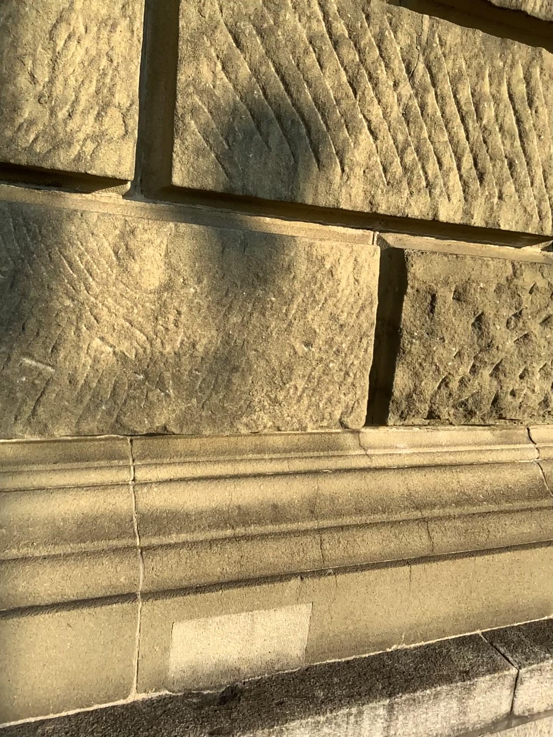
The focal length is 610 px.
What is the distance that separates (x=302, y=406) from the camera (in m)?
1.41

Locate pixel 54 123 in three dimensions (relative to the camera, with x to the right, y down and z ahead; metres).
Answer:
(-0.40, -0.43, 1.11)

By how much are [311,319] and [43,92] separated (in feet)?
2.27

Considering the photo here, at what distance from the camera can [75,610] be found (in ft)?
3.85

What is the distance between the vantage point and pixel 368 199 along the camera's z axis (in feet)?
4.53

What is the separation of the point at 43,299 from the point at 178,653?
78 cm

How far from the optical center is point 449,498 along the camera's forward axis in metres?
1.60

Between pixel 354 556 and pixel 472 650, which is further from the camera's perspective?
pixel 472 650

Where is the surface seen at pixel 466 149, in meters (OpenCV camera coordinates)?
(0.45, -0.50, 1.45)

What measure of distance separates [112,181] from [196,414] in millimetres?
506

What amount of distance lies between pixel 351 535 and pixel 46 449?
71 cm

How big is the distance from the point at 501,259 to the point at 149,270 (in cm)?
89

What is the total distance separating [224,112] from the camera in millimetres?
1216

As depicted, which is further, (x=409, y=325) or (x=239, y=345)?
(x=409, y=325)

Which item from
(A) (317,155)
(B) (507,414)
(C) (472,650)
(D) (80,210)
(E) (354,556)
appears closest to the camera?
(D) (80,210)

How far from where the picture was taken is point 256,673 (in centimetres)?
136

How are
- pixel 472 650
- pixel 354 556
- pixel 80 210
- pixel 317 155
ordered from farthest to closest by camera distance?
pixel 472 650 → pixel 354 556 → pixel 317 155 → pixel 80 210

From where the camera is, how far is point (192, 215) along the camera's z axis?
1.27 m

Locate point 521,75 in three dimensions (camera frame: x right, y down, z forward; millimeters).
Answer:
(596, -693, 1488)

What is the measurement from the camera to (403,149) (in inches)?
54.6

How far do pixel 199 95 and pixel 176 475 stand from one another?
0.79m

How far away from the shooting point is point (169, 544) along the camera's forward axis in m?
1.27

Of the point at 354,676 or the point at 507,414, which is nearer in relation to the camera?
the point at 354,676
